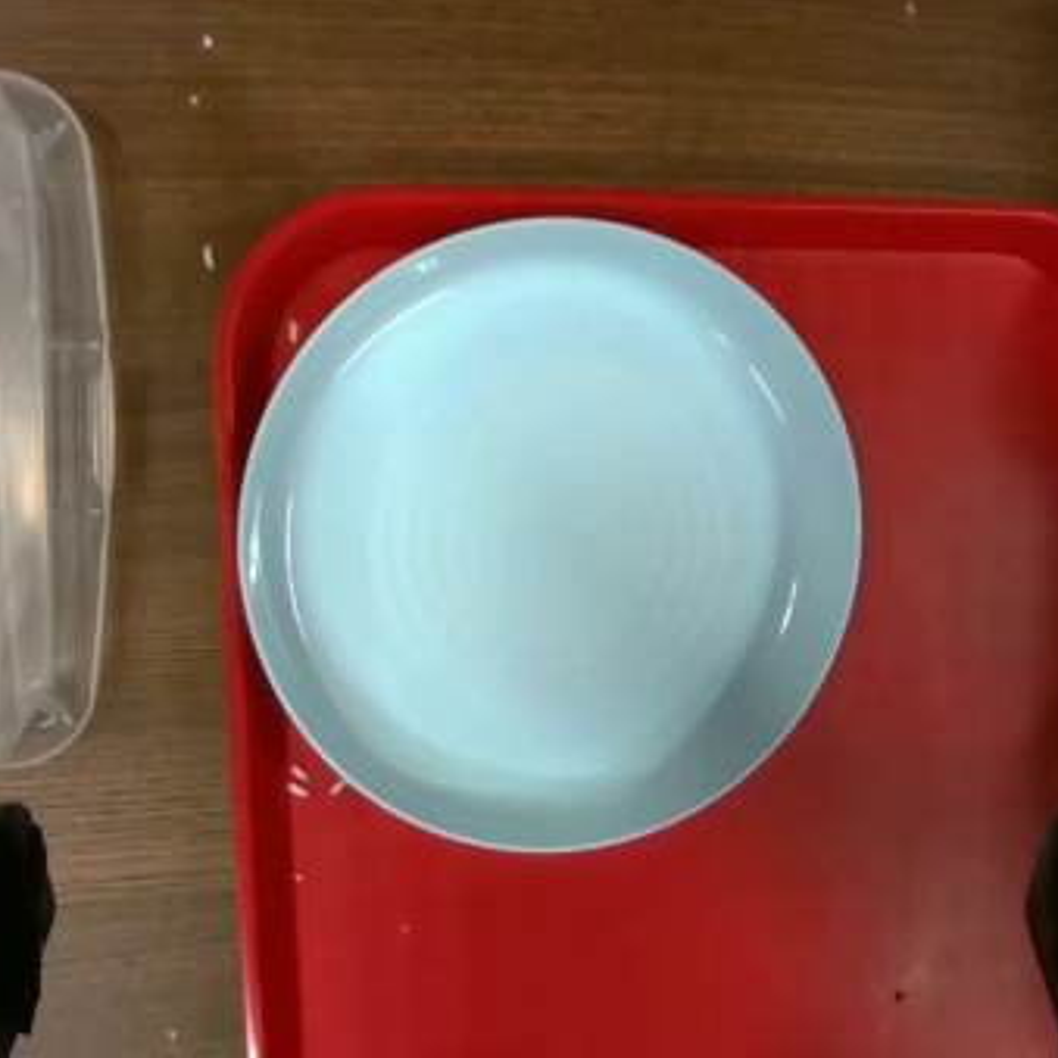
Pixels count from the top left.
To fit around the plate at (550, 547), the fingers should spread 185mm.
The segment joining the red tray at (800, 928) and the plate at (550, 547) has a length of 159mm.
